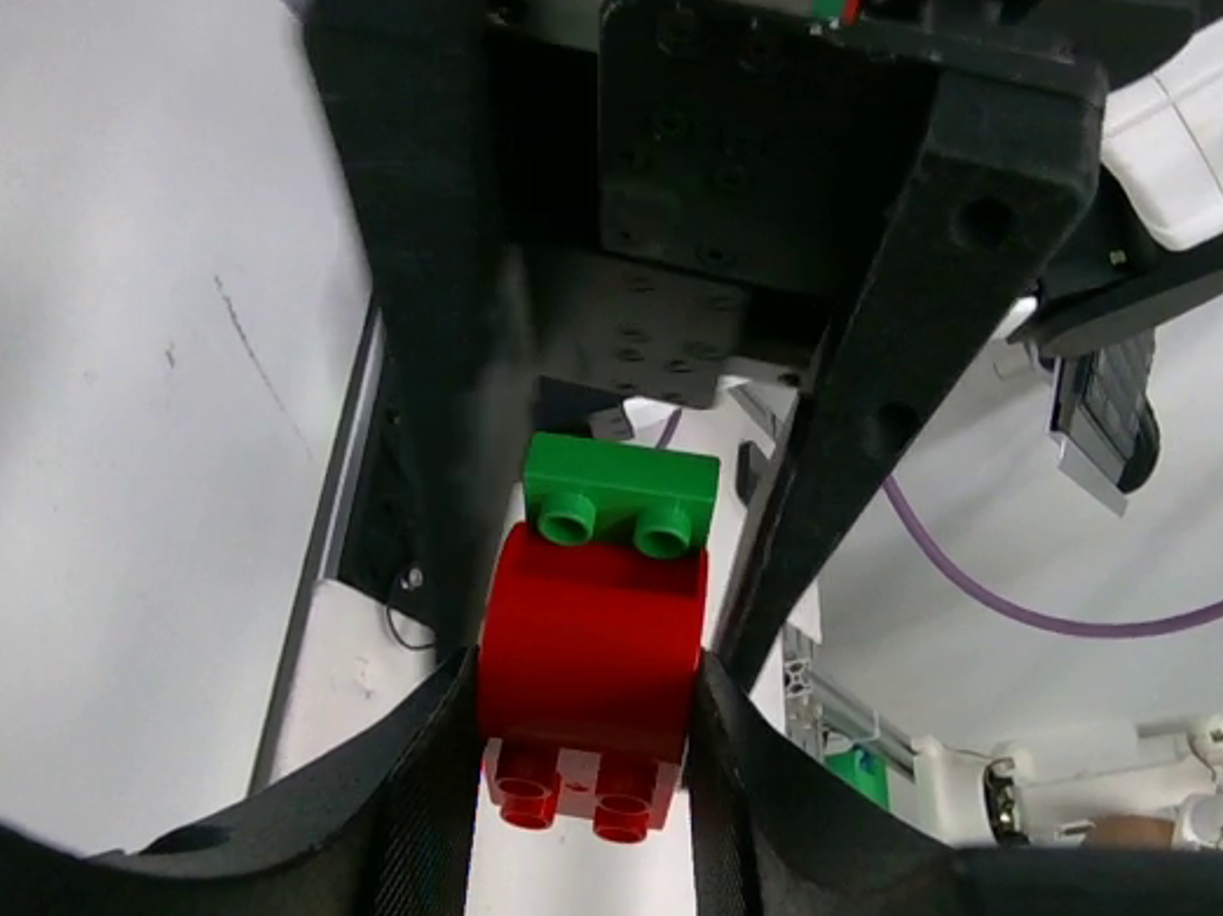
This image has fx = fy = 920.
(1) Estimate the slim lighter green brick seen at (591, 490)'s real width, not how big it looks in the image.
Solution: 0.015 meters
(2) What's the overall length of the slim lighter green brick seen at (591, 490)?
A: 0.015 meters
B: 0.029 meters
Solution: B
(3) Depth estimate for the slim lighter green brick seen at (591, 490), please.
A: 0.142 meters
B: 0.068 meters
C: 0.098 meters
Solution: A
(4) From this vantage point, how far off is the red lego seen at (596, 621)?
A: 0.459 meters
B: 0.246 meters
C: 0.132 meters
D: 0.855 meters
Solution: C
